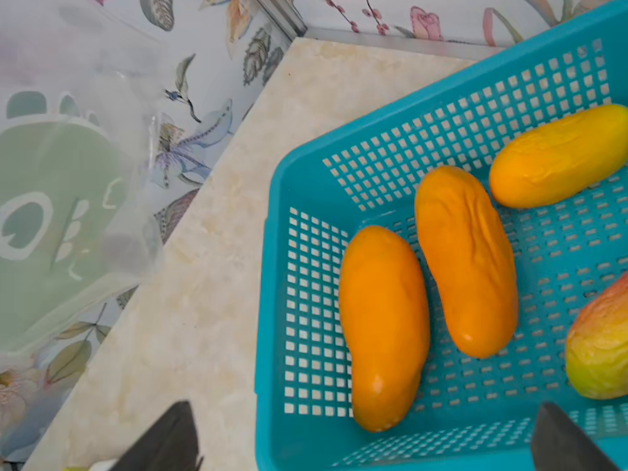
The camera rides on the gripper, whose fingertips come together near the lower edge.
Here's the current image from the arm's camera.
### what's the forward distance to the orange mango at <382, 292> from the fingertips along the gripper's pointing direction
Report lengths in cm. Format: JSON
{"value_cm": 21.2}

